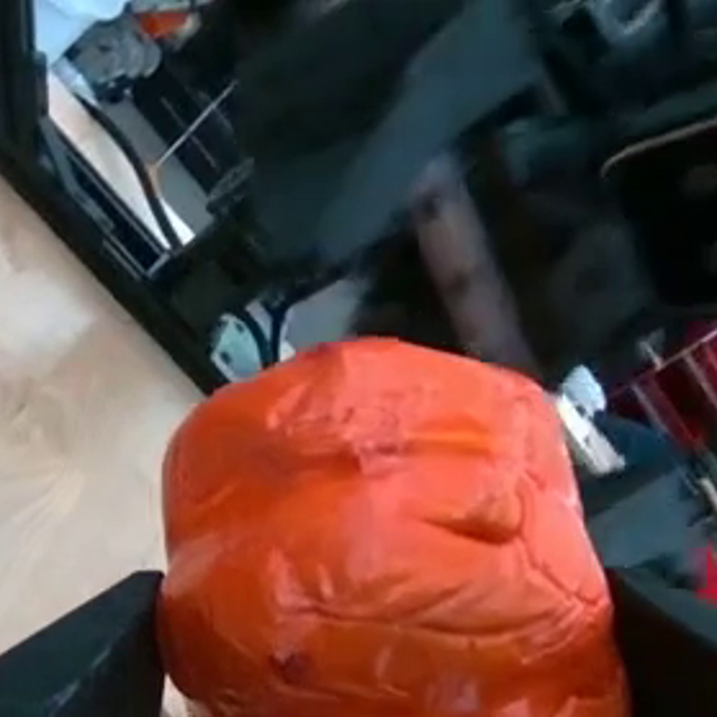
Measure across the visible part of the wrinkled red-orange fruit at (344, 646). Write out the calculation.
Actual size ≈ 4.9 cm
Opposite edges: (173, 677), (608, 599)
Size in the image = √((608 − 173)² + (677 − 599)²) = 442 px
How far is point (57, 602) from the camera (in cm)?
34.7
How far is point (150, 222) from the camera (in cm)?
60.0
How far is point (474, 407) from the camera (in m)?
0.10
